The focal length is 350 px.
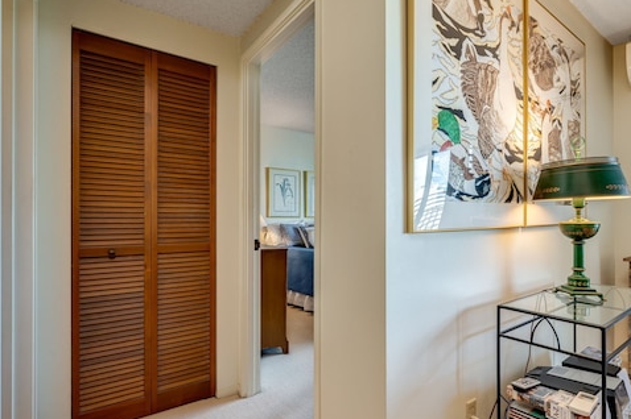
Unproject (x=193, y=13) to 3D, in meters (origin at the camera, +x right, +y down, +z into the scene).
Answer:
(-0.71, -1.14, 2.12)

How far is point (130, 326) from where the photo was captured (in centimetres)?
199

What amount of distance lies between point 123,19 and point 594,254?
342 centimetres

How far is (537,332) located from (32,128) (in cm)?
277

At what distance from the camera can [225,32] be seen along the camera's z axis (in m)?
2.33

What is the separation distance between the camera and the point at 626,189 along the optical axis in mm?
1445

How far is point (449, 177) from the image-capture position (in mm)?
1406

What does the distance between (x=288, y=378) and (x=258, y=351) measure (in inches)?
15.8

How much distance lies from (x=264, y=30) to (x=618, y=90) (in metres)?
2.81

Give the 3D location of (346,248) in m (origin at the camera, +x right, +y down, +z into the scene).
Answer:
(0.13, 0.16, 1.38)

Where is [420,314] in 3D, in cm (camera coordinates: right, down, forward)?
(40, 41, 131)

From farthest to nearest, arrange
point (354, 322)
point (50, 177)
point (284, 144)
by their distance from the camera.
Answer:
point (284, 144), point (50, 177), point (354, 322)

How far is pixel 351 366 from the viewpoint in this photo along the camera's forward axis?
52.6 inches

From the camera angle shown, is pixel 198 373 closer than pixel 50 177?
No

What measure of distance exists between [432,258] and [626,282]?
2.40 meters

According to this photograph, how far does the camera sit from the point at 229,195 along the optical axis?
7.68 feet

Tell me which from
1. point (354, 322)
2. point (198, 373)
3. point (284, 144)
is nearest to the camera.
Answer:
point (354, 322)

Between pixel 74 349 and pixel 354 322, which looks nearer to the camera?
pixel 354 322

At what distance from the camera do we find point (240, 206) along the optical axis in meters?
2.33

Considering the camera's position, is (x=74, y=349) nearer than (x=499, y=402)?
No

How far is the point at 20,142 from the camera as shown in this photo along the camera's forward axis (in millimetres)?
1666

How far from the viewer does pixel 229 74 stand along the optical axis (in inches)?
92.8

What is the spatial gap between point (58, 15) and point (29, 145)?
0.71 m
